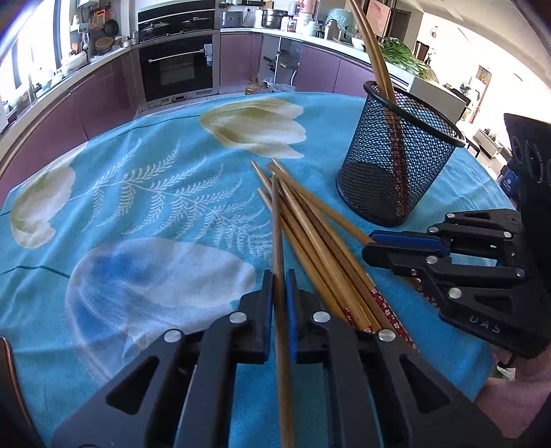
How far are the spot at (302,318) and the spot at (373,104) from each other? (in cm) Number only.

13.7

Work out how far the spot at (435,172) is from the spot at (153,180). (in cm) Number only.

23.4

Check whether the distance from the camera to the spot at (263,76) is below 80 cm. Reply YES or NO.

NO

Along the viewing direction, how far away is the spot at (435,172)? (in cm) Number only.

12.4

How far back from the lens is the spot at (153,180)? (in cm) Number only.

16.5

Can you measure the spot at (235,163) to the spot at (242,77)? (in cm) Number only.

236.6

